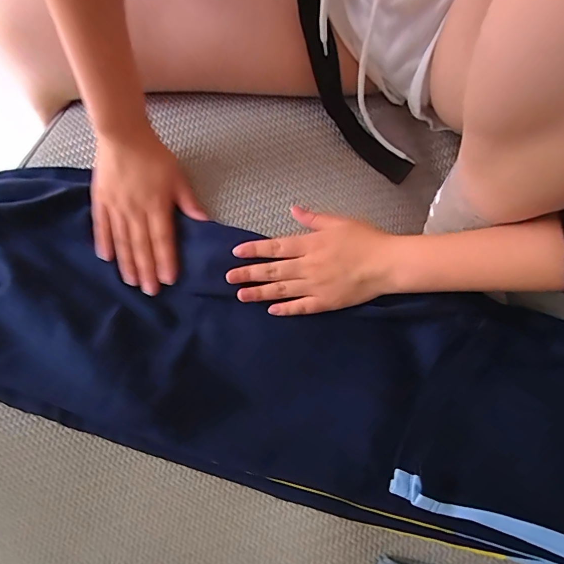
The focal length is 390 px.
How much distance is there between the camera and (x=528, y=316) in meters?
0.385

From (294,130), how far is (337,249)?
0.544ft

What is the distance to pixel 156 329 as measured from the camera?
37.1cm

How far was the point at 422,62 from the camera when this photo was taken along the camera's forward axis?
0.389 metres

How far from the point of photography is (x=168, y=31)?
447 millimetres

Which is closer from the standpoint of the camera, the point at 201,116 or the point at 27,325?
the point at 27,325

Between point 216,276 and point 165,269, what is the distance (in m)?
0.052

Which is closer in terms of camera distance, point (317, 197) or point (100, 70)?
point (100, 70)

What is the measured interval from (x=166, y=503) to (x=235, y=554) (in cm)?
8.2

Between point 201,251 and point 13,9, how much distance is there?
294 millimetres

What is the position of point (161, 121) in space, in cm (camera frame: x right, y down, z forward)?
(-13.2, -16.9, 46.3)

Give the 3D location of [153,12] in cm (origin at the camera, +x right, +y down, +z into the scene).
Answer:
(-12.7, -25.9, 43.7)

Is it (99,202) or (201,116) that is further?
(201,116)

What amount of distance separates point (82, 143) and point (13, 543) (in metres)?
0.417

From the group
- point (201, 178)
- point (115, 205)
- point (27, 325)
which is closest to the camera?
point (27, 325)

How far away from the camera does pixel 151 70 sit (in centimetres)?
45.0

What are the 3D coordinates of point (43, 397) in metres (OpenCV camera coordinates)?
(-0.218, 0.107, 0.346)

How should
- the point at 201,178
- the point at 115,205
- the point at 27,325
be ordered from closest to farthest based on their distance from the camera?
the point at 27,325 < the point at 115,205 < the point at 201,178

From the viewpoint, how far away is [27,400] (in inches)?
13.83

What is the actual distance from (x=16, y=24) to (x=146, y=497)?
48.1cm

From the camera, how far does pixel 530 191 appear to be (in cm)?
25.5

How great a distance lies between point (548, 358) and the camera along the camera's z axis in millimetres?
376

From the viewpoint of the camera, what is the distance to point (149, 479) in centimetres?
35.6
